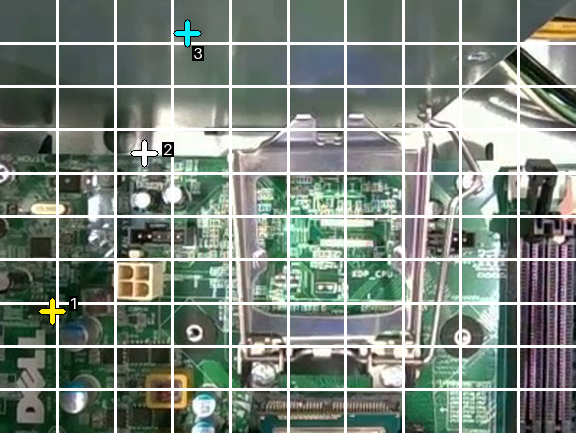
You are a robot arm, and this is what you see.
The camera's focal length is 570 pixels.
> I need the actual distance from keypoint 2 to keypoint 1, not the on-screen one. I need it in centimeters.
5.2 cm
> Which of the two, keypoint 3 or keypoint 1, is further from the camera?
keypoint 1
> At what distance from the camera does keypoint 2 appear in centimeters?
16.7 cm
